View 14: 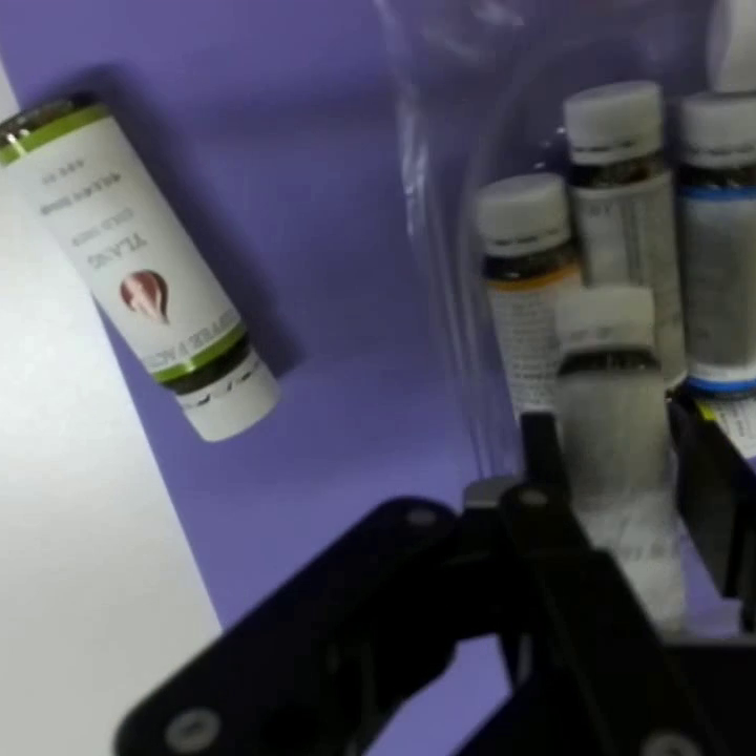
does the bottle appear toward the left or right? Left
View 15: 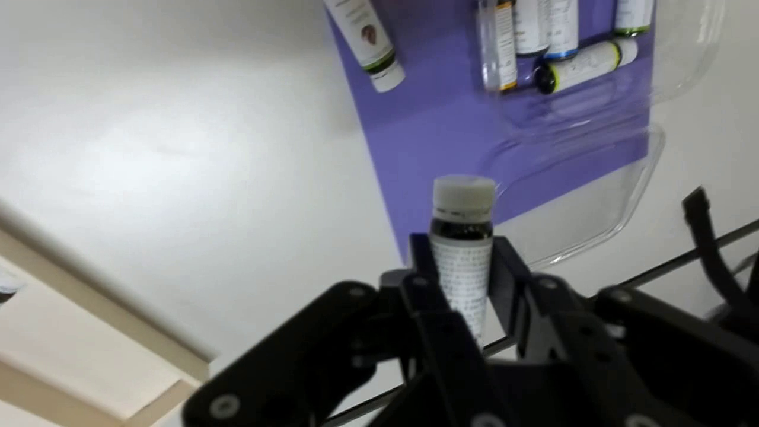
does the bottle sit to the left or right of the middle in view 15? Right
